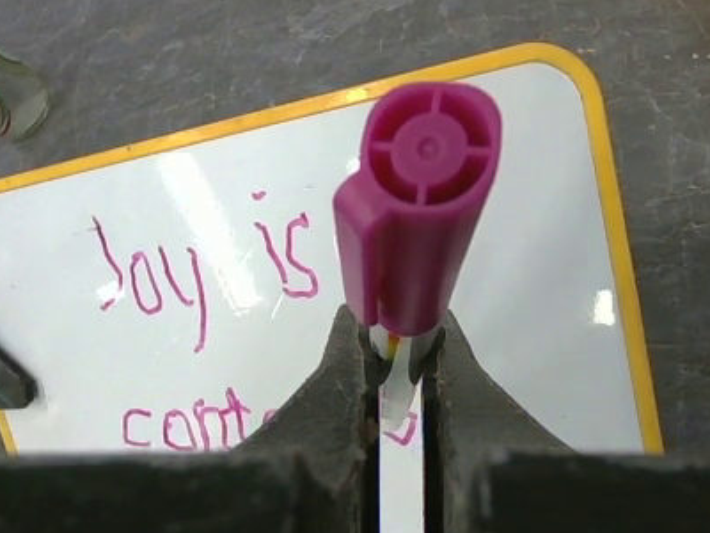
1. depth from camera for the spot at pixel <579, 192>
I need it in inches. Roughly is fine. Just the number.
8
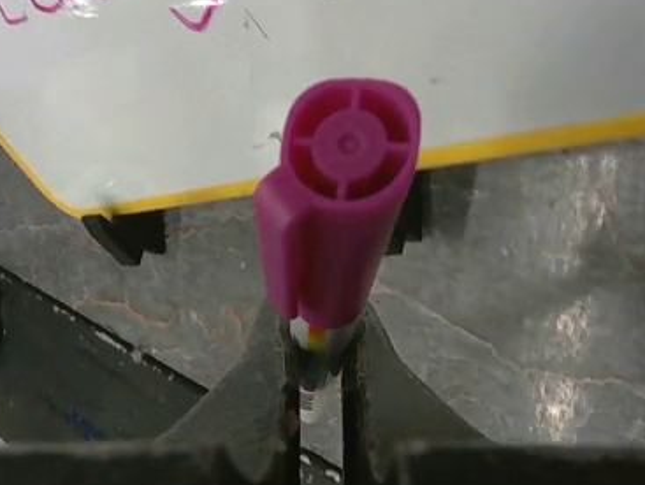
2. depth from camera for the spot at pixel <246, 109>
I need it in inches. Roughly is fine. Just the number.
9
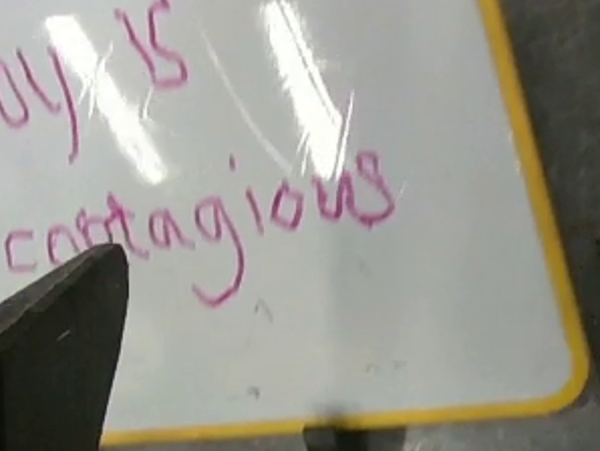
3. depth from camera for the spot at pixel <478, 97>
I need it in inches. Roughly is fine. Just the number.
9
